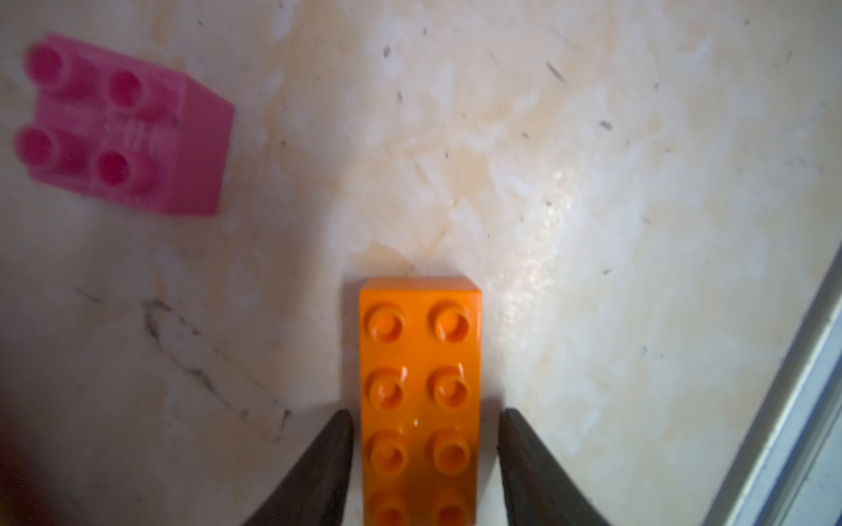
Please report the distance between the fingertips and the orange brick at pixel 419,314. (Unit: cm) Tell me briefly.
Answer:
From the fingertips, the distance to the orange brick at pixel 419,314 comes to 4 centimetres.
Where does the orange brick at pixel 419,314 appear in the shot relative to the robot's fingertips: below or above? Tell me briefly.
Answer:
In the shot, the orange brick at pixel 419,314 is above the robot's fingertips.
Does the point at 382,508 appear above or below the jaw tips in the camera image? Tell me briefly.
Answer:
The point at 382,508 appears below the jaw tips in the camera image.
